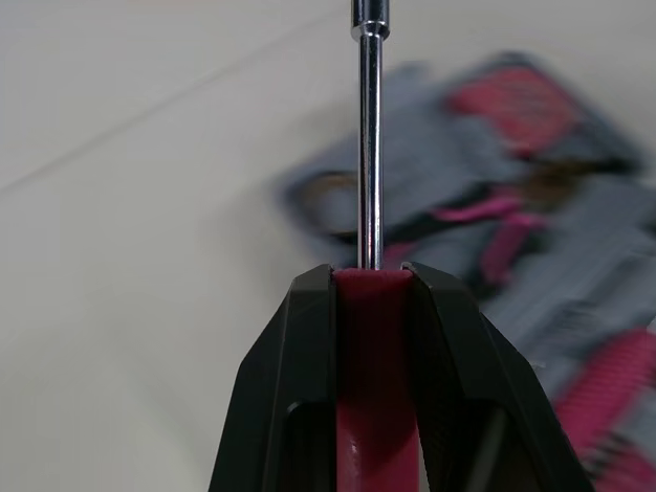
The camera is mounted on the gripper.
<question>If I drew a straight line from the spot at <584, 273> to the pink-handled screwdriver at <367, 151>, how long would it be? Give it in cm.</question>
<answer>17.0 centimetres</answer>
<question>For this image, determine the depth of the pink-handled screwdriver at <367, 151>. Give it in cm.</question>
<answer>9.6 centimetres</answer>
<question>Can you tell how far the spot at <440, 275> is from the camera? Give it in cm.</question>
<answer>8.3 centimetres</answer>
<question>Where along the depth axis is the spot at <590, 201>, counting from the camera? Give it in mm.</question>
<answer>228 millimetres</answer>
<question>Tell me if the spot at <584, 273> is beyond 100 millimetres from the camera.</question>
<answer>Yes</answer>
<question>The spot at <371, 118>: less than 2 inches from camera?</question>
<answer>No</answer>
